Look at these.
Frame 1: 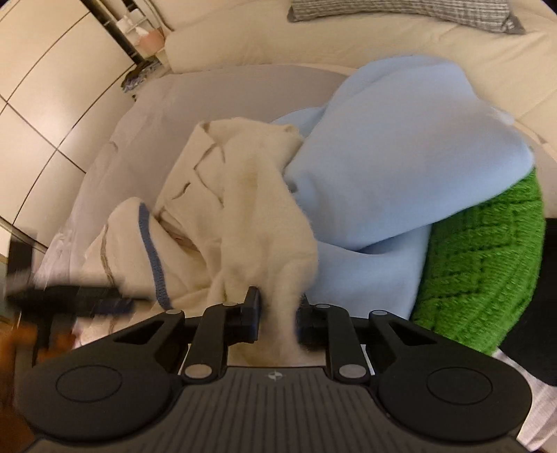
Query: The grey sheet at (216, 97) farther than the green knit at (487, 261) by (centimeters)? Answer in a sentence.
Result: The grey sheet at (216, 97) is farther by 37.1 centimetres.
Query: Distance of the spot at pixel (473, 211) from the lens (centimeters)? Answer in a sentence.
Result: Its depth is about 11.8 centimetres.
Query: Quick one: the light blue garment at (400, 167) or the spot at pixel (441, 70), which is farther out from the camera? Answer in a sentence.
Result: The spot at pixel (441, 70) is the farther one.
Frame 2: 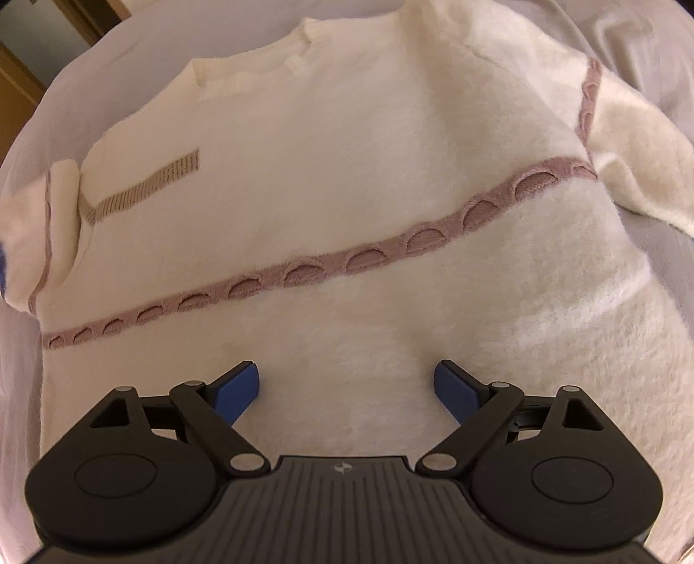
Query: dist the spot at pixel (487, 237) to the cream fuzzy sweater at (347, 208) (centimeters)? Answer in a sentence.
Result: My estimate is 7.4 centimetres.
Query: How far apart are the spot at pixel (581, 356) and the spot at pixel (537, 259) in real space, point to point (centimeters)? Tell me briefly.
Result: Looks like 5.1 centimetres.
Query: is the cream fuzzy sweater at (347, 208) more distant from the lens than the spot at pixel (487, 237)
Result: yes
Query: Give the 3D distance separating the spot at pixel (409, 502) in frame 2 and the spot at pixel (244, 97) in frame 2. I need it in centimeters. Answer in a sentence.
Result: I get 27.9 centimetres.
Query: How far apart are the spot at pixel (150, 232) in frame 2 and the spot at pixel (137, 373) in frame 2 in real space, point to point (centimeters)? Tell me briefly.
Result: Somewhere around 9.9 centimetres.
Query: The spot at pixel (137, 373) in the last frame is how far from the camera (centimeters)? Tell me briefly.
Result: About 15.9 centimetres.
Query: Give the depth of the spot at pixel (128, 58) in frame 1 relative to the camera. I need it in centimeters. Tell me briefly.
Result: 133.3 centimetres, roughly.
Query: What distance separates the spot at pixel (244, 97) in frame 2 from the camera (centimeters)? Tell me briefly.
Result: Looks like 22.1 centimetres.
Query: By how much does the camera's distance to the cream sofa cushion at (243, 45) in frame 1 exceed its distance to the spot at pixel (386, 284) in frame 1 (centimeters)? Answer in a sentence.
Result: Depth difference is 37.5 centimetres.
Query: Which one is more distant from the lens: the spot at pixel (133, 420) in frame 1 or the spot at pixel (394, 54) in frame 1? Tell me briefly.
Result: Probably the spot at pixel (394, 54) in frame 1.
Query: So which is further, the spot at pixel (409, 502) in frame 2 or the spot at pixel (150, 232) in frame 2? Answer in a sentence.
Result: I'd go with the spot at pixel (150, 232) in frame 2.
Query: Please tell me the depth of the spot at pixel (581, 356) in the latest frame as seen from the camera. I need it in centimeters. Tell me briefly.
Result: Looks like 11.5 centimetres.
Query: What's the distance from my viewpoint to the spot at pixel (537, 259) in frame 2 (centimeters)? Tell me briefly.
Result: About 13.5 centimetres from the camera.
